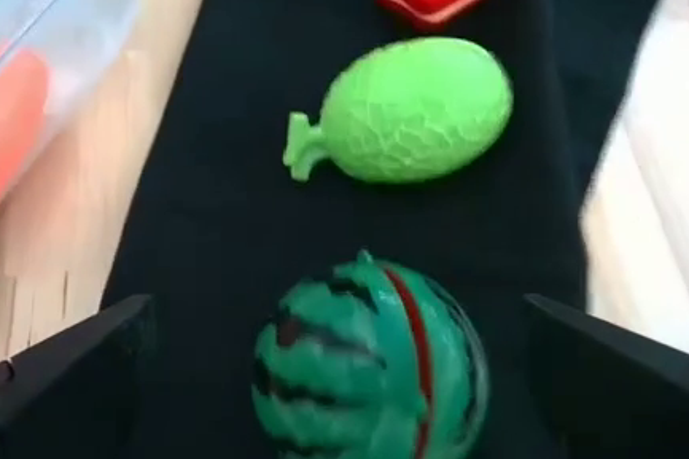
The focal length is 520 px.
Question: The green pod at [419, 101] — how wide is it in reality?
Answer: roughly 4.7 centimetres

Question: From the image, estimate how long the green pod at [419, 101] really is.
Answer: It's about 6.6 centimetres long.

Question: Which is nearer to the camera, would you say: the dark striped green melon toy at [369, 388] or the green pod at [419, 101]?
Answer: The dark striped green melon toy, by the look of it.

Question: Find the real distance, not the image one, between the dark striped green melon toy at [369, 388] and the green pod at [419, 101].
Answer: About 9.5 centimetres, straight-line.

